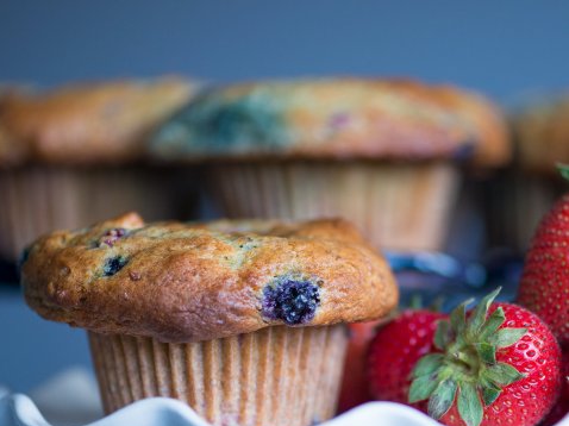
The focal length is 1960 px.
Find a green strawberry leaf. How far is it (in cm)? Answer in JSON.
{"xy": [469, 406], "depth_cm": 43.6}
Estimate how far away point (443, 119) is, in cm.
56.4
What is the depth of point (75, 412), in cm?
51.0
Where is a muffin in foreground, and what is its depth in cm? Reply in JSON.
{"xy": [214, 311], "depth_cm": 43.2}
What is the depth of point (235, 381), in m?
0.458
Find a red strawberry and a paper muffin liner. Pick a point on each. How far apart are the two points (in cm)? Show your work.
Red strawberry: at (489, 370), depth: about 43.6 cm
Paper muffin liner: at (230, 376), depth: about 45.7 cm
Offset across the image: about 5.8 cm
Depth offset = 45.7 - 43.6 = 2.1 cm
Total distance = sqrt(offset across the image^2 + depth offset^2) = sqrt(5.8^2 + 2.1^2) = 6.2 cm
